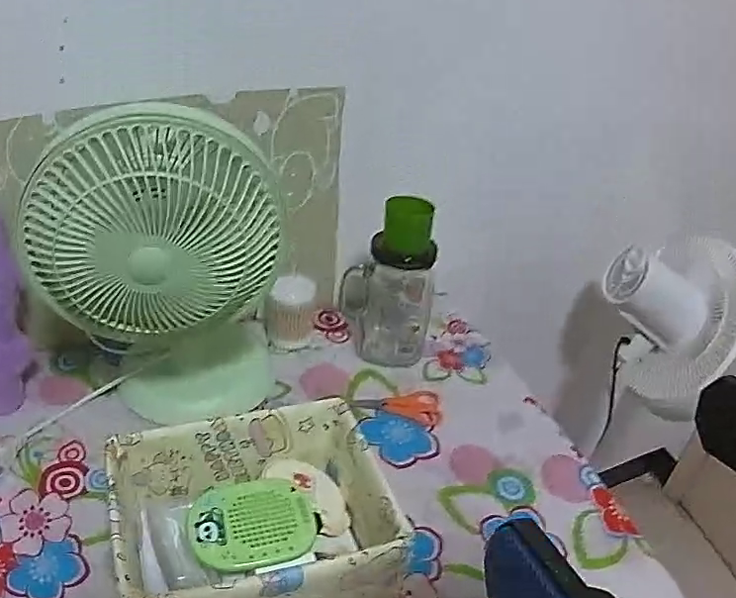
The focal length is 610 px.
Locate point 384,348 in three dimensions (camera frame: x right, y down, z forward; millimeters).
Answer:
(19, 56, 683)

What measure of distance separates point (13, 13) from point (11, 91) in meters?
0.082

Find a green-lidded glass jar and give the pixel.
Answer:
(396, 290)

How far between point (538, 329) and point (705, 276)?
304 mm

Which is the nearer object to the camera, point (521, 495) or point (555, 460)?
point (521, 495)

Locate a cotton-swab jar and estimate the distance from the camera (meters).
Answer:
(290, 312), 0.680 meters

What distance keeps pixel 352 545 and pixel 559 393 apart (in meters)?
0.782

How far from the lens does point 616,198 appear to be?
3.043 ft

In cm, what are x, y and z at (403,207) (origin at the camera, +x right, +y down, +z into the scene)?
(3.8, -9.3, 62.2)

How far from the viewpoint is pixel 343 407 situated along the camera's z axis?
1.610 ft

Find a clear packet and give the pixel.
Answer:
(172, 543)

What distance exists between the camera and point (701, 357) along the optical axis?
2.651ft

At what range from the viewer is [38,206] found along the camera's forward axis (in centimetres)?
39.9

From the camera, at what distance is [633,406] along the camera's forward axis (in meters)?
1.334

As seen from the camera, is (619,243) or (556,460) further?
(619,243)

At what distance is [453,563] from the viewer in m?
0.478

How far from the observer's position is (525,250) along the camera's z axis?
2.955 ft

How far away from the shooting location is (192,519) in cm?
40.2

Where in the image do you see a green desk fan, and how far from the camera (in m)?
[157,261], 0.429 m

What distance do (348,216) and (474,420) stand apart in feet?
0.946

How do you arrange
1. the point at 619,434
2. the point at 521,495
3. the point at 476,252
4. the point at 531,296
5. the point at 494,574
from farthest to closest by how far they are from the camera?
the point at 619,434
the point at 531,296
the point at 476,252
the point at 521,495
the point at 494,574
